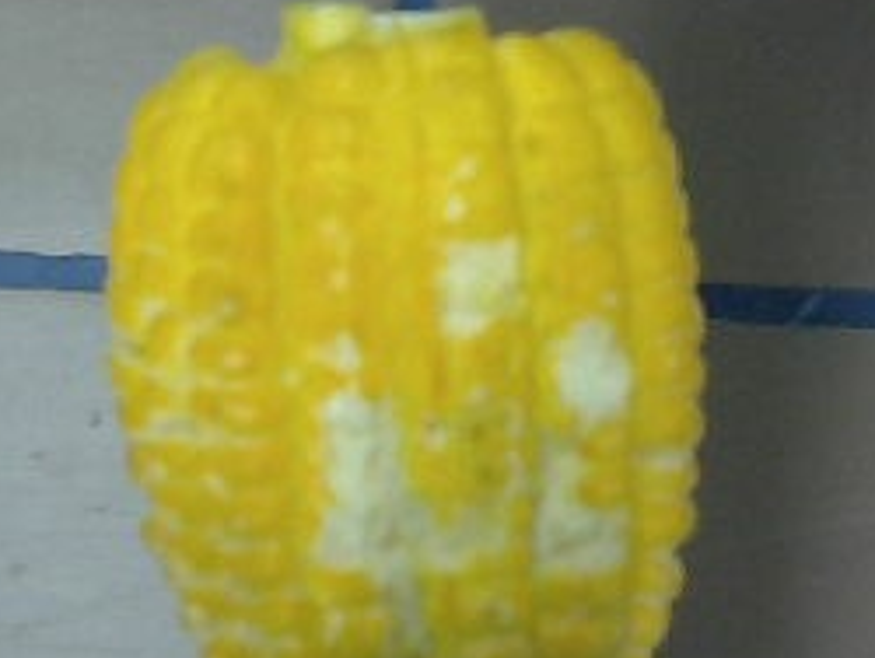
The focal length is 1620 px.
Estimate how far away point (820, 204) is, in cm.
41.4
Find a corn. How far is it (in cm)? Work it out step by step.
Position in the image: (407, 309)
Edges: (152, 507), (691, 507)
Apparent size = 691 − 152 = 539 px
Real size ≈ 4.3 cm
Distance = focal length × real size / apparent size = 1620 × 4.3 / 539 = 12.9 cm
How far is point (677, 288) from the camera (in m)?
0.13
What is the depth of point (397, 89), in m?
0.13
